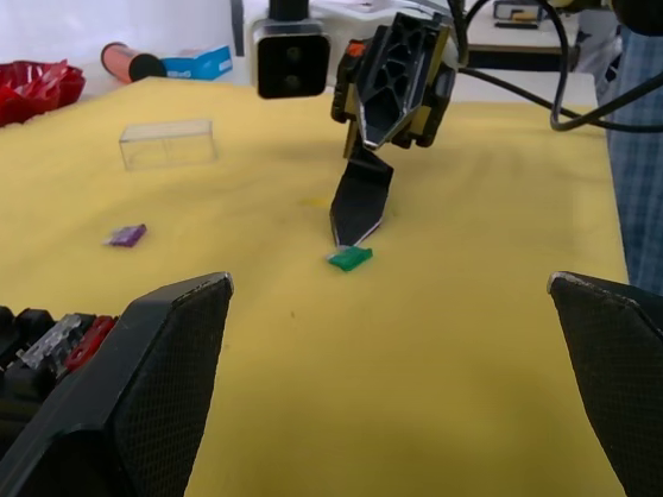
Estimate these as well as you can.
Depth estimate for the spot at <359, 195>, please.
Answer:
approximately 25.7 centimetres
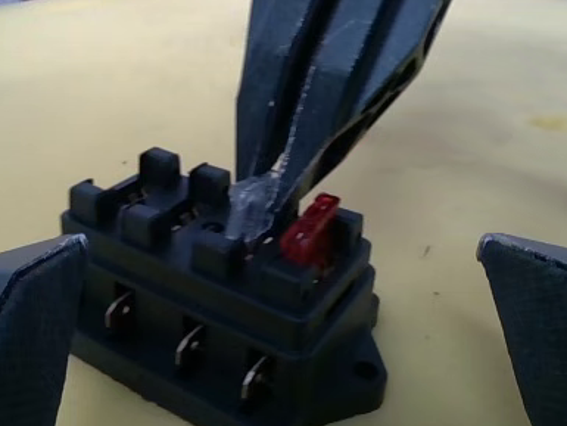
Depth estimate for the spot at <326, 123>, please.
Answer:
approximately 10.5 centimetres
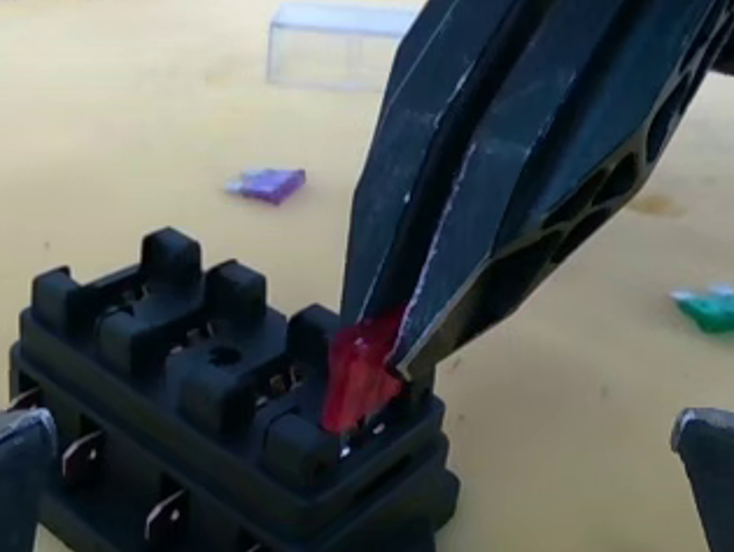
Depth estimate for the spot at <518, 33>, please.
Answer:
approximately 11.9 centimetres
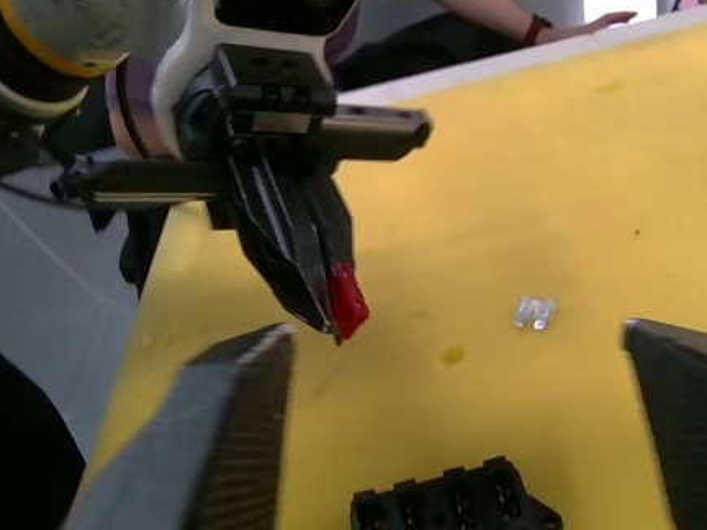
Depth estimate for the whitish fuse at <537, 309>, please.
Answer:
approximately 30.9 centimetres
